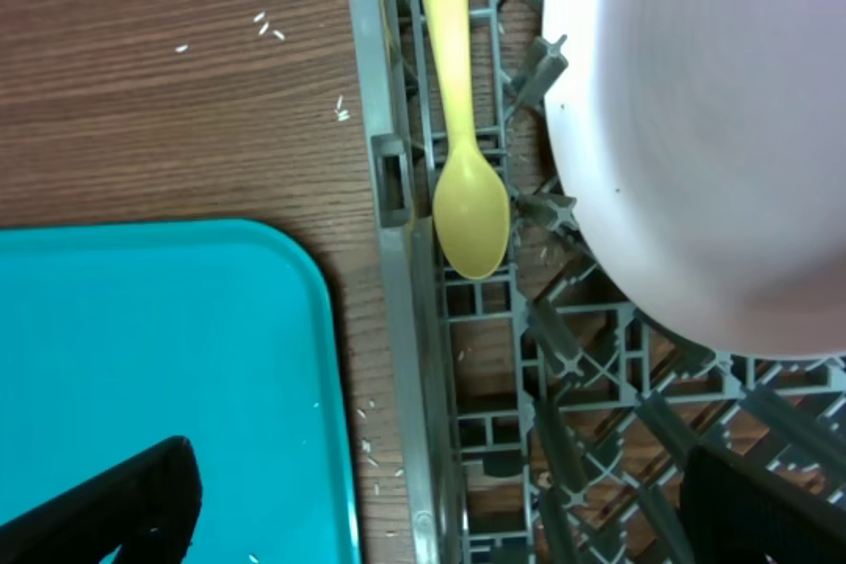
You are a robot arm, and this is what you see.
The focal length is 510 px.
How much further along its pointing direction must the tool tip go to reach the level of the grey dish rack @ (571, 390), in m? approximately 0.147 m
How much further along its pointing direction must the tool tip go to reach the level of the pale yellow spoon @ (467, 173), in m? approximately 0.143 m
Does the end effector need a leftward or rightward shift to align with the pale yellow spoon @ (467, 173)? right
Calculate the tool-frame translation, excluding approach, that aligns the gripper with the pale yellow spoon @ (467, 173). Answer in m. 0.011 m to the right, 0.023 m up
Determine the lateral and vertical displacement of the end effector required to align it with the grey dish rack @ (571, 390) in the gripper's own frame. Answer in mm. 68 mm to the right, 92 mm down
